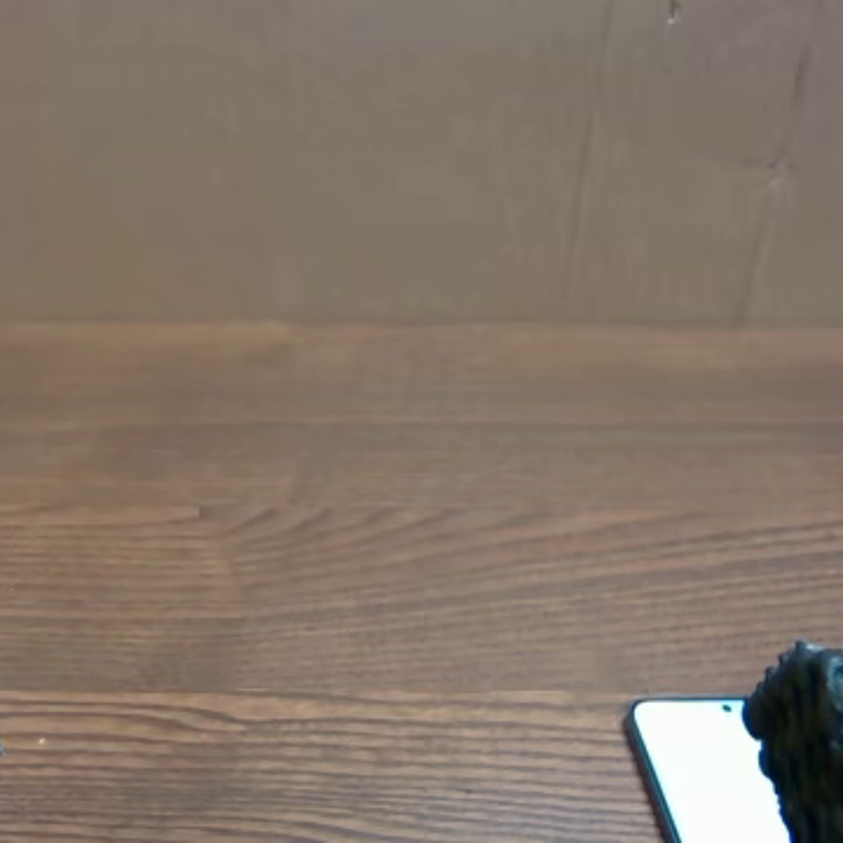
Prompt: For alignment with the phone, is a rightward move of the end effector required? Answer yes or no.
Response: Yes

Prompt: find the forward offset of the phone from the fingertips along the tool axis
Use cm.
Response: About 10.7 cm

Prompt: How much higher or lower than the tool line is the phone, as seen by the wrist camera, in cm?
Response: 15.4 cm down

